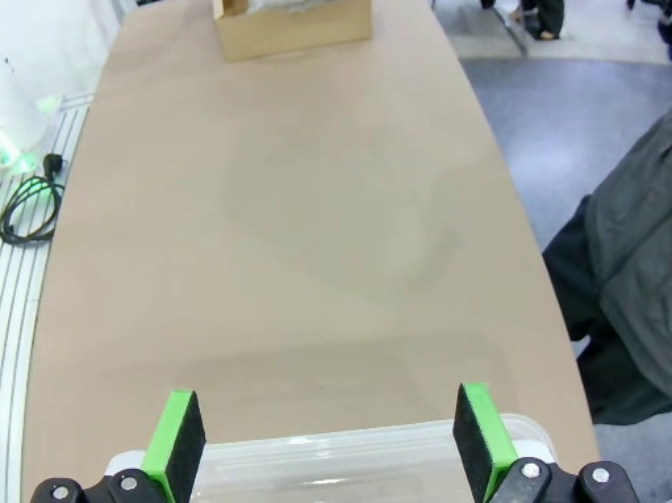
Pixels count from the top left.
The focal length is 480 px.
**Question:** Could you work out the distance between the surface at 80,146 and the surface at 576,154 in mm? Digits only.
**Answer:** 1822

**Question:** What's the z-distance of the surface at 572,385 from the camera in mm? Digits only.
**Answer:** 429

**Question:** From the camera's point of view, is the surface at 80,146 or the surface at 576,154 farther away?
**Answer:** surface at 576,154

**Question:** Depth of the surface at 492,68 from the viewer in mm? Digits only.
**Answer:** 2096

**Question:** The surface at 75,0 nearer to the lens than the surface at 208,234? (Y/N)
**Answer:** N

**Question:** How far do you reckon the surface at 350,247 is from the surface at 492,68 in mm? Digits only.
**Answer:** 1935

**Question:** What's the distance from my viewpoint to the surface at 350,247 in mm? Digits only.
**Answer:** 528

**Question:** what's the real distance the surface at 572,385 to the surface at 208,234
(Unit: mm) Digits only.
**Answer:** 434

